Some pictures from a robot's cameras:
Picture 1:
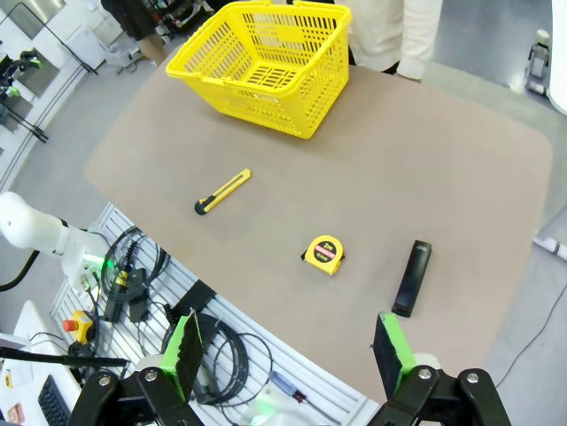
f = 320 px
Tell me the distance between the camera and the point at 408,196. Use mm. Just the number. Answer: 546
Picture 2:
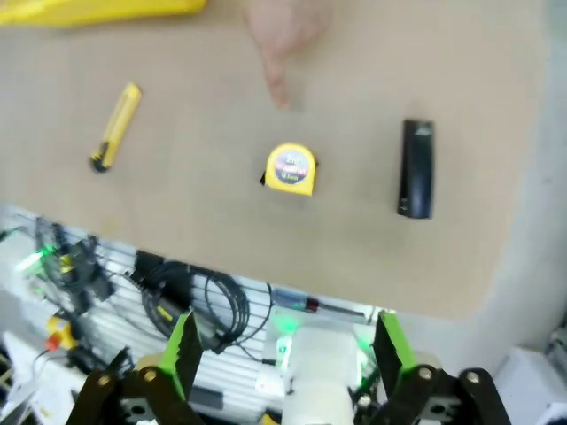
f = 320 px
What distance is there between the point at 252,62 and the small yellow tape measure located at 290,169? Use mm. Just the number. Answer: 146
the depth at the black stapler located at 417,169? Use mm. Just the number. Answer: 338
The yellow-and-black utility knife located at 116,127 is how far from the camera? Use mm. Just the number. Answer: 411
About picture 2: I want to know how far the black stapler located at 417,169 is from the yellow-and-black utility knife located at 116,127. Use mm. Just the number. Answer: 406
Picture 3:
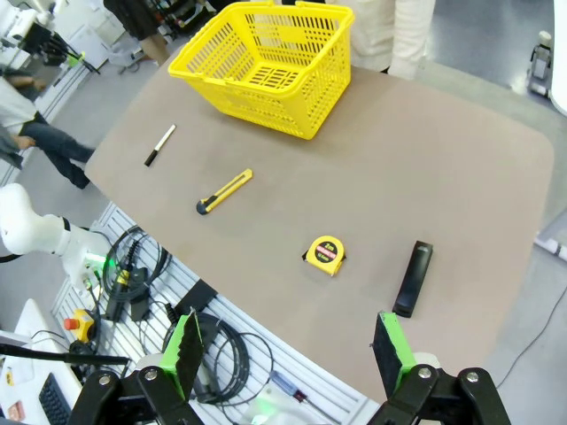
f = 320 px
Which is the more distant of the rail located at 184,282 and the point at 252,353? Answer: rail located at 184,282
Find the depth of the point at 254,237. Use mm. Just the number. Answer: 618
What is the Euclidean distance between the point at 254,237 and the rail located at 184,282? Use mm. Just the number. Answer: 309
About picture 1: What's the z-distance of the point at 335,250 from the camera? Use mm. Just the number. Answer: 531
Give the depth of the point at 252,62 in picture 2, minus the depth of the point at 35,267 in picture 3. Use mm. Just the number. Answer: -1897
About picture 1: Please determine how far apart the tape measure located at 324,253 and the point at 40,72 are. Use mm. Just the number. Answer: 4119
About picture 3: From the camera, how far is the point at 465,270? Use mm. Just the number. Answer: 467
